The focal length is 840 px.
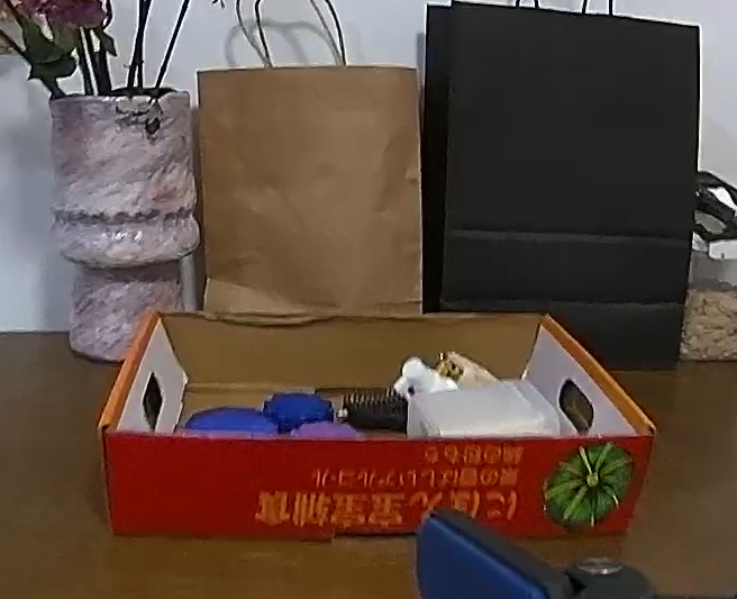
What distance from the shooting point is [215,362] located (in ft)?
2.22

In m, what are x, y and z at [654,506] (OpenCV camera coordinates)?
(0.203, 0.138, 0.546)

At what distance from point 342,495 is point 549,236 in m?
0.38

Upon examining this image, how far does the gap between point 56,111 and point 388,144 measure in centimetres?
29.9

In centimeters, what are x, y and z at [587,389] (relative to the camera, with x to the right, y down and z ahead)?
(16.1, 6.3, 59.3)

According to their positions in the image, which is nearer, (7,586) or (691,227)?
(7,586)

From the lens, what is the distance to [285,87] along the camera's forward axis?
749mm

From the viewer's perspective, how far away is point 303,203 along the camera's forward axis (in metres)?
0.76

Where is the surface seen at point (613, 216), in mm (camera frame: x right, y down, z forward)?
(232, -76, 758)

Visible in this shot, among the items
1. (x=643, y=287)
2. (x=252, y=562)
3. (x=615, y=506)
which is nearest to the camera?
(x=252, y=562)

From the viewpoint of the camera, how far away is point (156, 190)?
0.69m

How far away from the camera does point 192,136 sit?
732mm

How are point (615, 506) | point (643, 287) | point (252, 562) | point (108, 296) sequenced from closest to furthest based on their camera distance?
point (252, 562) < point (615, 506) < point (108, 296) < point (643, 287)

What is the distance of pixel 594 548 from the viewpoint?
0.49 m

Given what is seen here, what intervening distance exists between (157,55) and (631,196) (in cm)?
46.9

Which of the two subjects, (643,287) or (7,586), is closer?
(7,586)

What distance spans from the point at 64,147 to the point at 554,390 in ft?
1.49

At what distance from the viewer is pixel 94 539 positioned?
460mm

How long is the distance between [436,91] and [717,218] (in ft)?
1.01

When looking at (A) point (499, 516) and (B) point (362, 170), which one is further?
(B) point (362, 170)

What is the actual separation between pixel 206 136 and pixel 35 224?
0.20 meters

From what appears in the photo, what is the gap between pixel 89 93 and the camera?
2.163ft

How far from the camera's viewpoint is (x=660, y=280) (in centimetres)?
77.7
